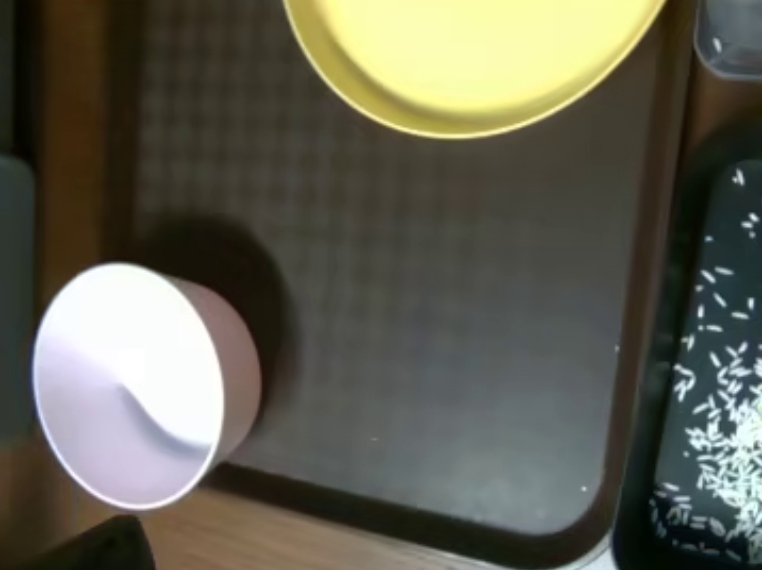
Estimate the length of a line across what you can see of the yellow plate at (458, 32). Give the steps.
Real span ≈ 15.3 cm
Edges: (299, 39), (639, 39)
Apparent span = 639 - 299 = 340 px
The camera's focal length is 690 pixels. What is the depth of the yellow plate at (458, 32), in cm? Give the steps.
Depth = focal length × real span / apparent span = 690 × 15.3 / 340 = 31.1 cm
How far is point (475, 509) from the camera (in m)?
0.324
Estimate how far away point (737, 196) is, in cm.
27.8
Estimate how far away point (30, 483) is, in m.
0.424
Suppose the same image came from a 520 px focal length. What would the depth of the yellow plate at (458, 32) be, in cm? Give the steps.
Depth = focal length × real span / apparent span = 520 × 15.3 / 340 = 23.4 cm
